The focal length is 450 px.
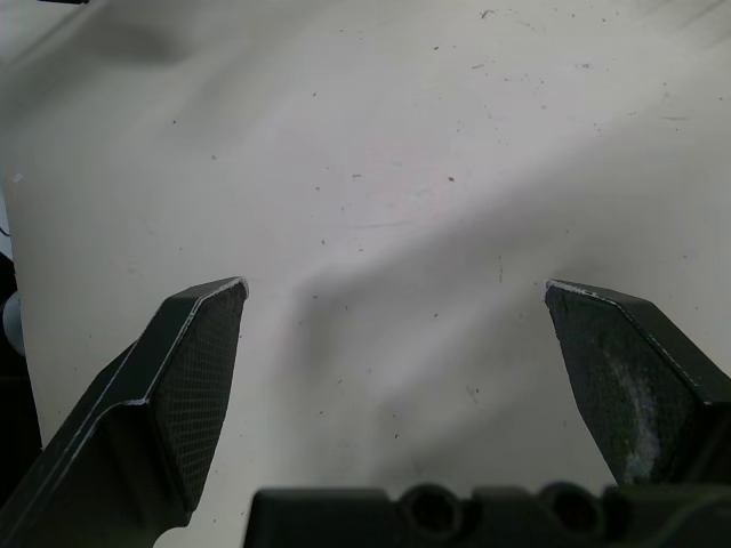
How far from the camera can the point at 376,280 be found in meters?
0.125

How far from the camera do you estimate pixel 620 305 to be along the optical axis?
74 millimetres

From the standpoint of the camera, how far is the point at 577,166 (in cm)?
12.1

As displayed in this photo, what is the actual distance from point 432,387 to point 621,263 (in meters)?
0.053

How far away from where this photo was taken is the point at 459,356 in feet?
0.356

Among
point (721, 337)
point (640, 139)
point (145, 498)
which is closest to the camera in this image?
point (145, 498)

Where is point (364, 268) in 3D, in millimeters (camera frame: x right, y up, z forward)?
(0, 2, 127)

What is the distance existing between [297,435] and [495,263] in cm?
6.7

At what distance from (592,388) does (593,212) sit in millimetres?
50

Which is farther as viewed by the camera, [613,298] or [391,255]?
[391,255]

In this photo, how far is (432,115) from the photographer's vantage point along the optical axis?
143 mm

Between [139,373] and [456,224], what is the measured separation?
89 mm

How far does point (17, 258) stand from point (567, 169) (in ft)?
0.638

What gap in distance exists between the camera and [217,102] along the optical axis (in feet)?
0.567

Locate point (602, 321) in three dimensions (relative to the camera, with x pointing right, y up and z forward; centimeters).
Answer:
(4.2, -0.8, 7.8)

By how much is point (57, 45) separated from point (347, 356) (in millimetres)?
234

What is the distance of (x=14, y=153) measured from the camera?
198 millimetres

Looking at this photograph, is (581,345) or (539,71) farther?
(539,71)

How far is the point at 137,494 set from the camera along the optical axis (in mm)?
61

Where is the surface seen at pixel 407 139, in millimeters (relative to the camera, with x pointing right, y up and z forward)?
(13, 43, 141)

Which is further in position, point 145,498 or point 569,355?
point 569,355

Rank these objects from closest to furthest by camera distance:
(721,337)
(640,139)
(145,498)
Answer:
1. (145,498)
2. (721,337)
3. (640,139)

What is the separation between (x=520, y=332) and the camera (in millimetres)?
105
